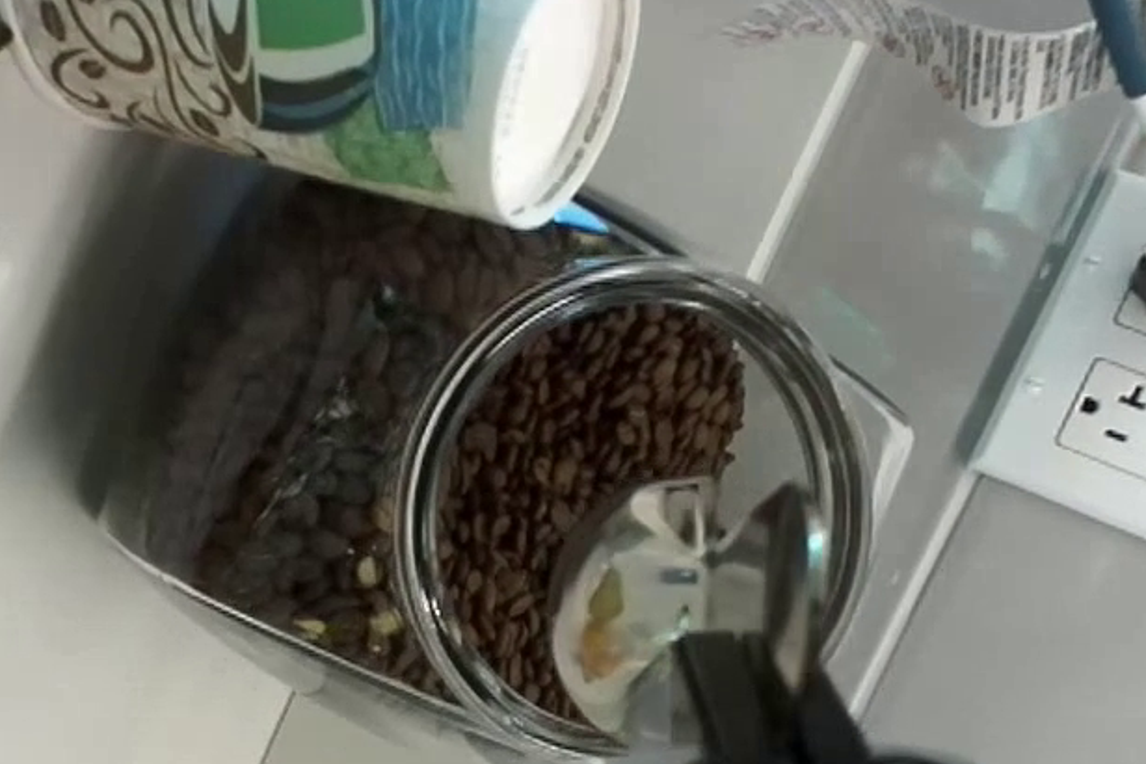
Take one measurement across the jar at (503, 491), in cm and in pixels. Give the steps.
Real span ≈ 13.6 cm
Endpoints: (415, 722), (610, 214)
Apparent span = √((610 − 415)² + (722 − 214)²) = 544 px
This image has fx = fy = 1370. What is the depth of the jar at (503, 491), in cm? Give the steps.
Depth = focal length × real span / apparent span = 1370 × 13.6 / 544 = 34.2 cm
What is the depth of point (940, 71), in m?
0.41
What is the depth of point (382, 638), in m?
0.33
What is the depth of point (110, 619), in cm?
41.9
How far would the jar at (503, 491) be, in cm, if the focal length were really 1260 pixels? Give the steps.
Depth = focal length × real span / apparent span = 1260 × 13.6 / 544 = 31.5 cm
